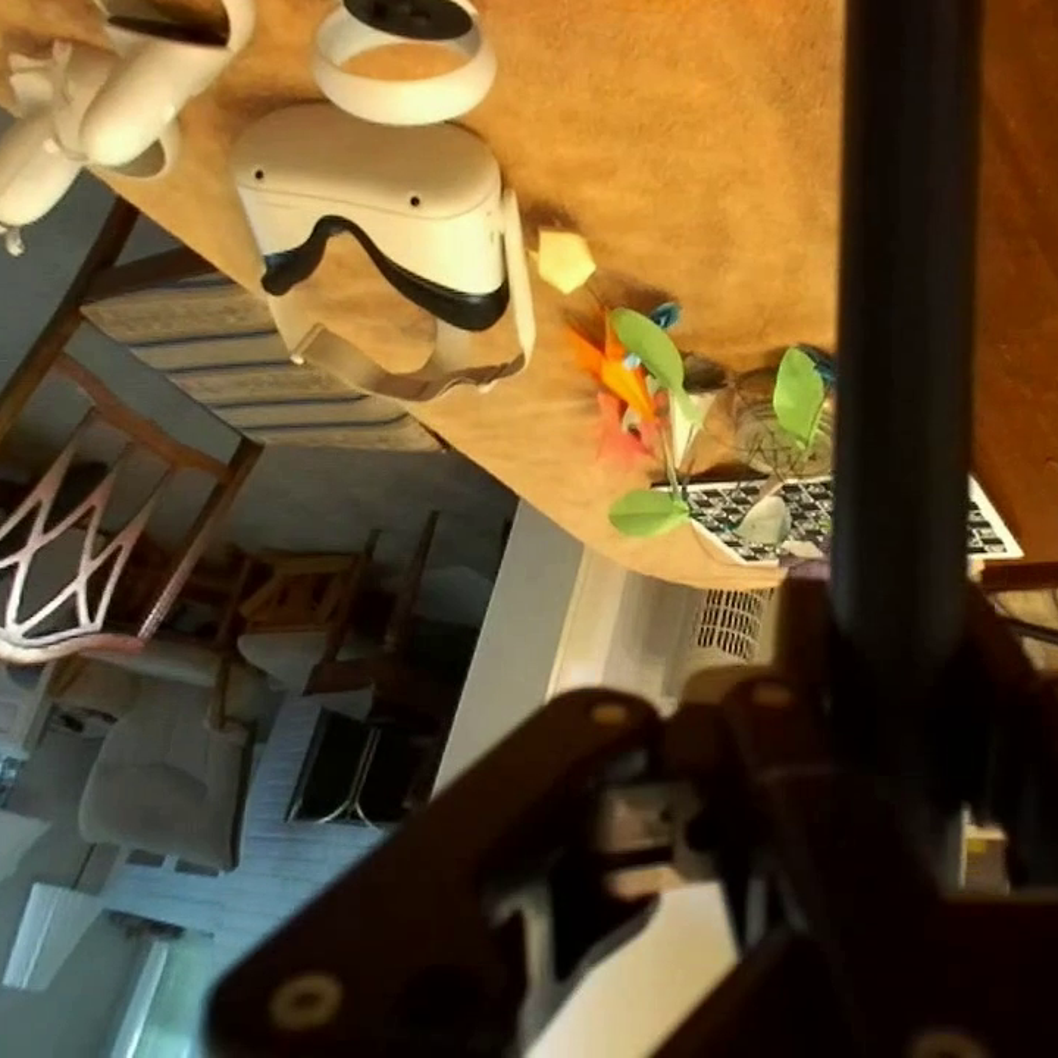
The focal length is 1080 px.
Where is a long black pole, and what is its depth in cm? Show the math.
Location: (907, 338)
Edge pixels: (838, 337), (975, 341)
Apparent span = √((975 − 838)² + (341 − 337)²) = 137 px
Actual span ≈ 1.7 cm
Depth = focal length × actual span ÷ apparent span = 1080 × 1.7 ÷ 137 = 13.4 cm
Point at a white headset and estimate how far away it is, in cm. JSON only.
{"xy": [379, 204], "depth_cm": 61.3}
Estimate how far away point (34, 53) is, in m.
0.674
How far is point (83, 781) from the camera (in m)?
3.704
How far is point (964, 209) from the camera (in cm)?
13.5
